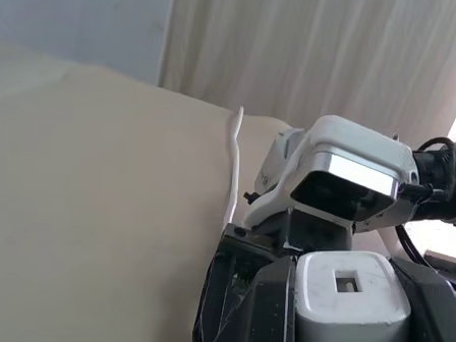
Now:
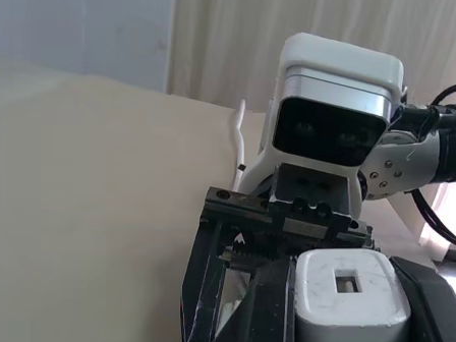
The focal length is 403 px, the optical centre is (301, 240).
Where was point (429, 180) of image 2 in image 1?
[409, 218]
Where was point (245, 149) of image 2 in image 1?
[241, 162]
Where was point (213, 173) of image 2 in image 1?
[210, 185]
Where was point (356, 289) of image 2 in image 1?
on the gripper
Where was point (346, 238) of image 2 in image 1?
hidden
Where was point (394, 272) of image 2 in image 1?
on the gripper
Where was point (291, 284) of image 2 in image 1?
on the gripper
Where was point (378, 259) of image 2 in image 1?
on the gripper
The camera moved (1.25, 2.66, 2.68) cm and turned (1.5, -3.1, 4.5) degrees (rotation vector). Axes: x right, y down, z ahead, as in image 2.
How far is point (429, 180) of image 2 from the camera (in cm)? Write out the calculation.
Match in image 1: (409, 218)
Lens distortion: small
Corrected for the turn = (409, 218) rotated by (-1.5, 3.1, -4.5) degrees = (431, 219)
Disparity in y = 219 - 180 = 39 px
Pixels from centre = 219 - 240 = -21 px
Depth = (focal length * move down - pixels from centre * move ahead) / disparity = (403 * 2.66 - (-21) * 2.68) / 39 = (1071.98 - (-56.28)) / 39 = 1128.26 / 39 = 28.9 cm
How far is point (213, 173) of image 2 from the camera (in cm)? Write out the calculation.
Match in image 1: (210, 185)
Lens distortion: small
Corrected for the turn = (210, 185) rotated by (-1.5, 3.1, -4.5) degrees = (229, 203)
Disparity in y = 203 - 173 = 30 px
Pixels from centre = 203 - 240 = -37 px
Depth = (focal length * move down - pixels from centre * move ahead) / disparity = (403 * 2.66 - (-37) * 2.68) / 30 = (1071.98 - (-99.16)) / 30 = 1171.14 / 30 = 39.0 cm
